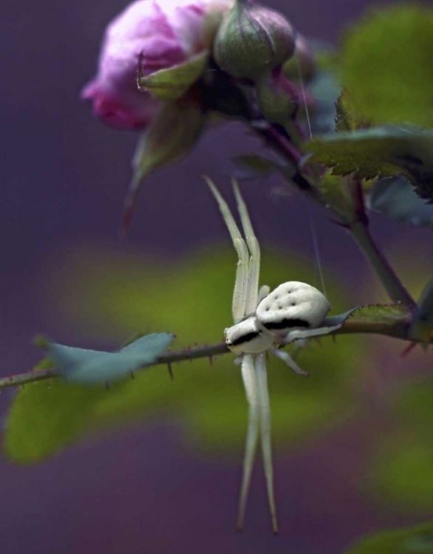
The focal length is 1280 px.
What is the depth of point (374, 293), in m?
0.15
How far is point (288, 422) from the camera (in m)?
0.13
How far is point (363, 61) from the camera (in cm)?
11.9
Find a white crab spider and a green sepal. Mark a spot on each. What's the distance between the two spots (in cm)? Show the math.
White crab spider: at (261, 337), depth ≈ 9.8 cm
Green sepal: at (162, 145), depth ≈ 10.8 cm
Gap in the image plane ≈ 1.8 cm
Depth gap = 10.8 - 9.8 = 1.0 cm
Total distance = √(gap in the image plane² + depth gap²) = √(1.8² + 1.0²) = 2.1 cm
